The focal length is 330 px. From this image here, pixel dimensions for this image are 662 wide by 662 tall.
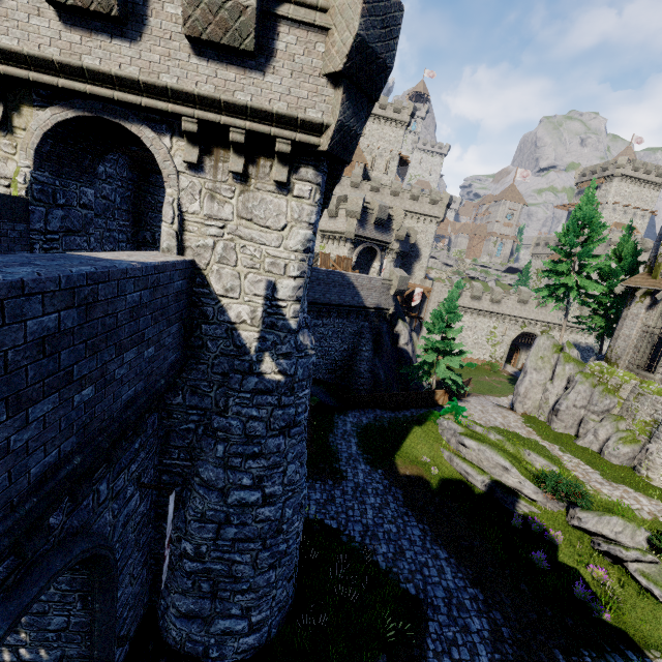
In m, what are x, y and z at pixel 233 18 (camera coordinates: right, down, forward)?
(-1.83, -5.86, 6.20)

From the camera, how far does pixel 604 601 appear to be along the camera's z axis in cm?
1356

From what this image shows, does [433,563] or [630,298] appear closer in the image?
[433,563]

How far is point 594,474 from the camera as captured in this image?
18.9 metres

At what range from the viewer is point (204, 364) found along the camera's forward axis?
8688 millimetres

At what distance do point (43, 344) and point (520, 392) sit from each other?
3019 cm

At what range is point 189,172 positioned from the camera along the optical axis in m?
7.57

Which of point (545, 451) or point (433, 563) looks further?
point (545, 451)

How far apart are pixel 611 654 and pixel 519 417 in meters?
15.4

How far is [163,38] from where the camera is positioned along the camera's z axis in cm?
653

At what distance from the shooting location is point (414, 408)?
27672 mm

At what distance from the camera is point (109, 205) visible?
12867 millimetres

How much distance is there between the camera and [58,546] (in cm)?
524

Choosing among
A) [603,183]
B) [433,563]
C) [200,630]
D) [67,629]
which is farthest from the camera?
[603,183]

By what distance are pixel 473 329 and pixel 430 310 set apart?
24.3 ft

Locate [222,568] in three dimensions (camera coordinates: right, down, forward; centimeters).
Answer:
(-301, 662, 923)

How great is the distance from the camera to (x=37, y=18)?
6.32m

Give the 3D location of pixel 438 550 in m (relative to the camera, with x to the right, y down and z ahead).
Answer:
(4.69, 9.64, 14.52)

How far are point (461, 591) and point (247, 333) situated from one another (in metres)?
13.1

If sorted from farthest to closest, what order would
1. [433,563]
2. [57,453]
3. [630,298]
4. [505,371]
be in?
[505,371], [630,298], [433,563], [57,453]

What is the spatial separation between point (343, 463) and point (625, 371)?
2020 cm

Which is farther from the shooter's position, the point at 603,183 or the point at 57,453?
the point at 603,183

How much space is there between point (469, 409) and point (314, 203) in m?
23.8
